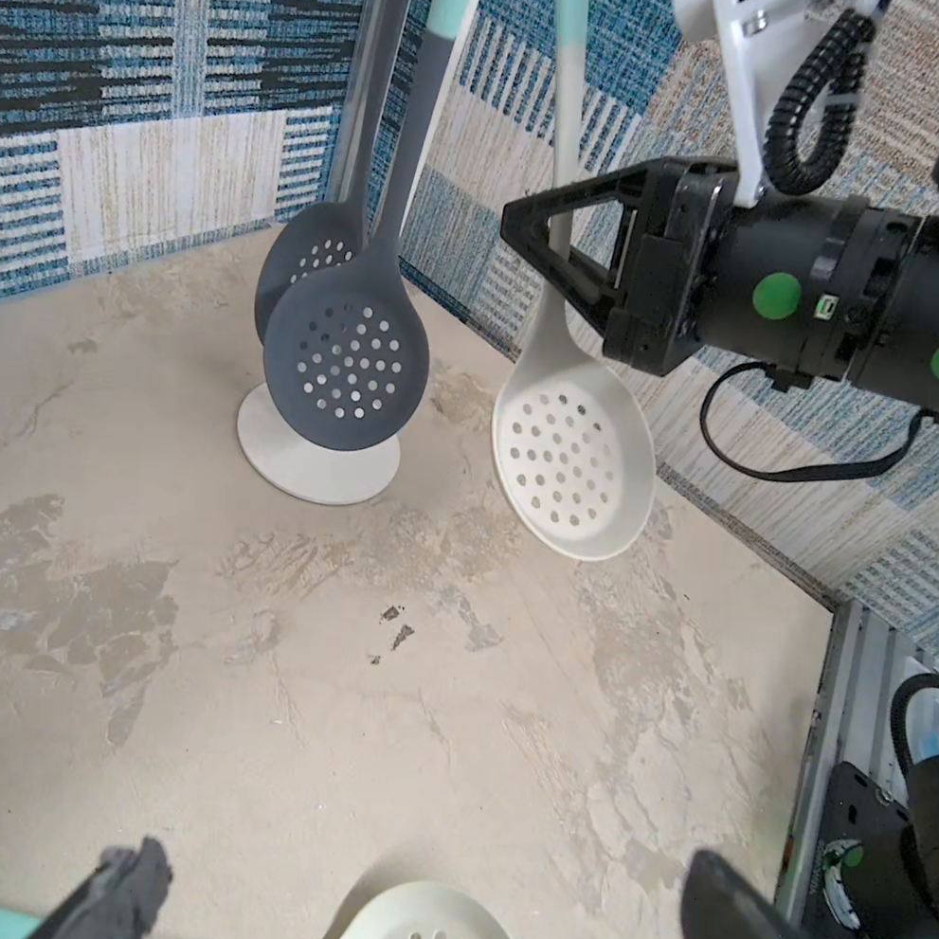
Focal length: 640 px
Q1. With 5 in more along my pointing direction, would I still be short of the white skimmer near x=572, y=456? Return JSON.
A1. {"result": true}

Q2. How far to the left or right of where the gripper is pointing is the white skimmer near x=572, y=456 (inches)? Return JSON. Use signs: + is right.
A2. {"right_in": 3.1}

